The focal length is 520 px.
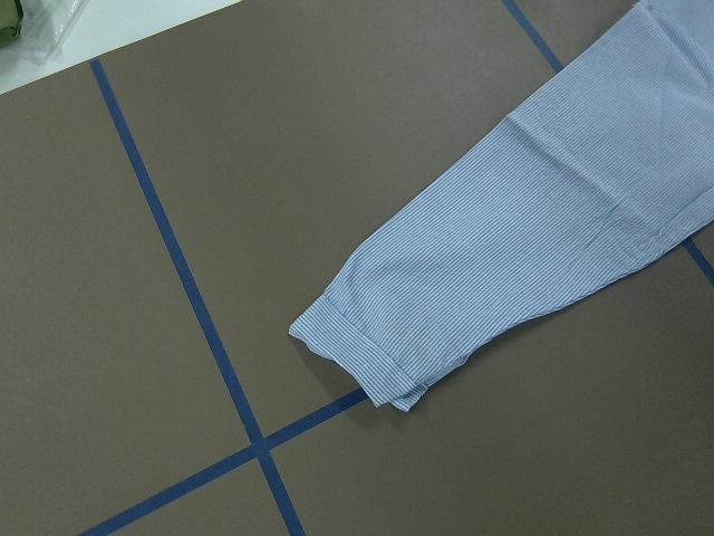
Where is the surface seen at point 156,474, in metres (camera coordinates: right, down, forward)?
(-0.150, 0.152, 0.388)

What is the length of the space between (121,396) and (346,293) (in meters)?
0.194

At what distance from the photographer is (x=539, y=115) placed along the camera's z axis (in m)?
0.487

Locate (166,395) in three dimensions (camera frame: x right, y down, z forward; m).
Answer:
(-0.149, 0.097, 0.405)

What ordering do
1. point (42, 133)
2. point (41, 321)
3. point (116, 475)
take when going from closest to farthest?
point (116, 475) → point (41, 321) → point (42, 133)

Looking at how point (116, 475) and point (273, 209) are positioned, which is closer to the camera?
point (116, 475)

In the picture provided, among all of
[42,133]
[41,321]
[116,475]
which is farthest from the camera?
[42,133]

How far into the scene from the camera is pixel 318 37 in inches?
20.17

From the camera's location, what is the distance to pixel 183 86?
492 mm

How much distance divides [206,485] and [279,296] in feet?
0.502

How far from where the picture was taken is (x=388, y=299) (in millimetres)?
424

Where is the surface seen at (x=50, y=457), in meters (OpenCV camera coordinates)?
(-0.232, 0.141, 0.390)

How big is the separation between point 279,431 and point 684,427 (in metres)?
0.316

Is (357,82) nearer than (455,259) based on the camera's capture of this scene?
No

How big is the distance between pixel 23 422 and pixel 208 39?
0.378 meters

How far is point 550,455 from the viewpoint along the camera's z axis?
0.397 metres

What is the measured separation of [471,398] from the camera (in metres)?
0.409

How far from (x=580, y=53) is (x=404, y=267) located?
29.1 cm

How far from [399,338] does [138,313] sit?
0.702ft

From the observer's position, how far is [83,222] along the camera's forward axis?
1.471ft

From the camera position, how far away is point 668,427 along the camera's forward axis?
1.325 ft

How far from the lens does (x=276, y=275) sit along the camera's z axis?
1.434 ft
